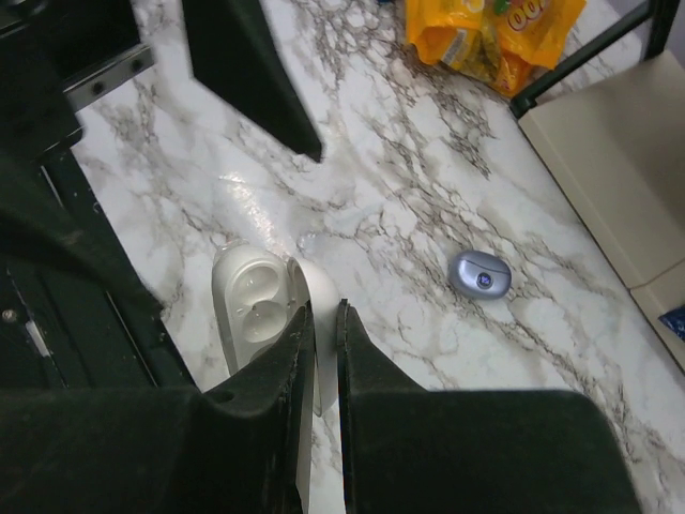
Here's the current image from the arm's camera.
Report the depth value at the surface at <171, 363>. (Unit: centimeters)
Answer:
38.4 cm.
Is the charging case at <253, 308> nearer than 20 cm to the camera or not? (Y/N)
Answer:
Y.
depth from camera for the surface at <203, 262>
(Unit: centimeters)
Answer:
41.0 cm.
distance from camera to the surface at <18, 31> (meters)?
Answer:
0.127 m.
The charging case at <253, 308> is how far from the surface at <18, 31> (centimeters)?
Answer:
11.1 cm.
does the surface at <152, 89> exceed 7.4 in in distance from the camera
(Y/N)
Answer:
Y.
